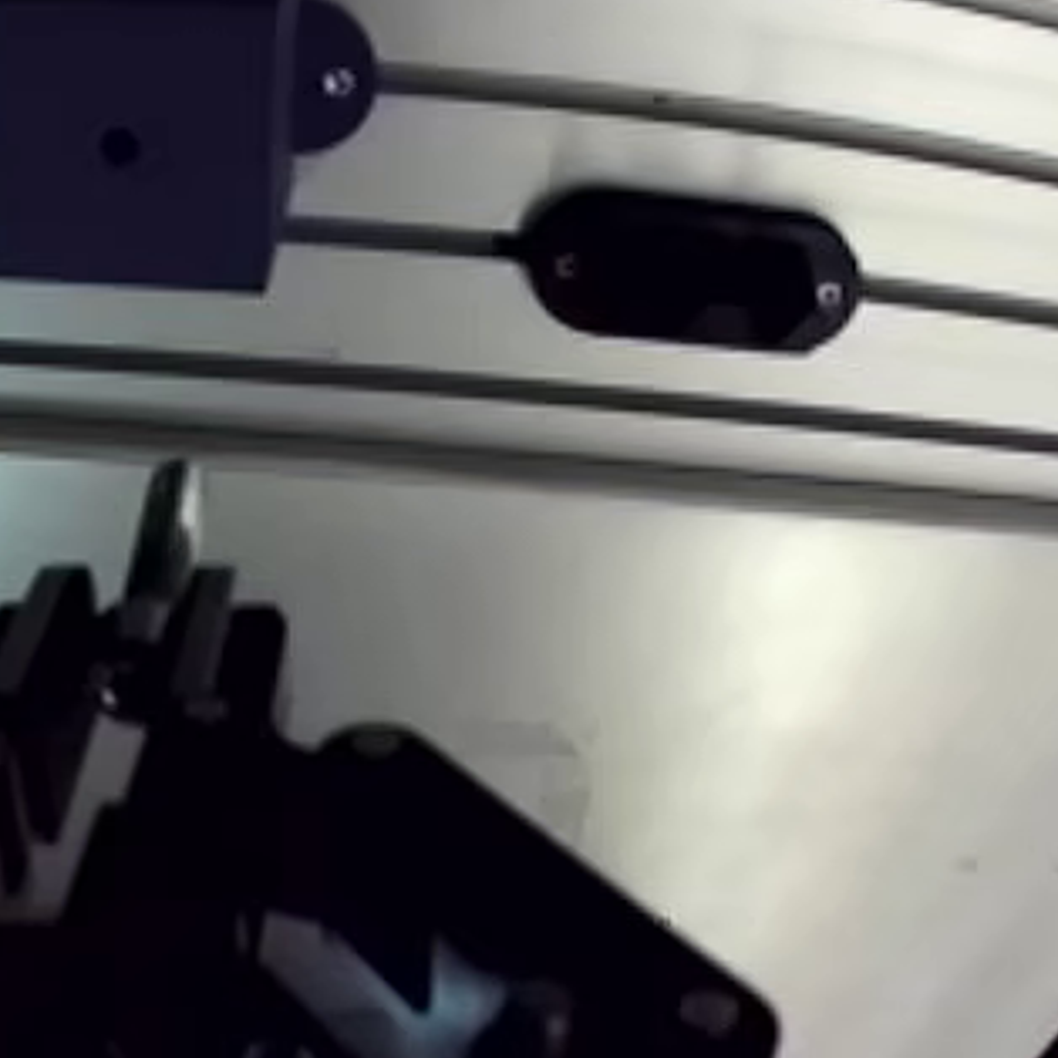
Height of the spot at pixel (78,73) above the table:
7cm
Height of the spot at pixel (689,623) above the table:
0cm
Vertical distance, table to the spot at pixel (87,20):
7cm
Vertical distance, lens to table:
36cm
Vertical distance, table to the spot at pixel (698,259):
2cm
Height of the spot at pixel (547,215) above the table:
0cm
